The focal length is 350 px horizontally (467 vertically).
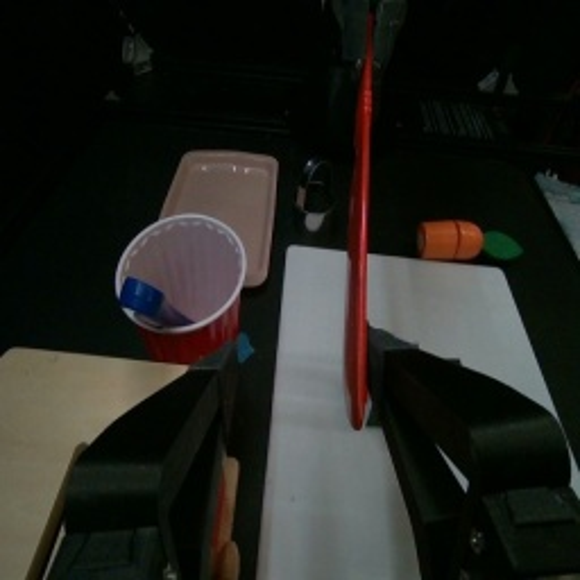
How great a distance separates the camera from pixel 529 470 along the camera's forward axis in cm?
6.5

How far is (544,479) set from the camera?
0.065 m
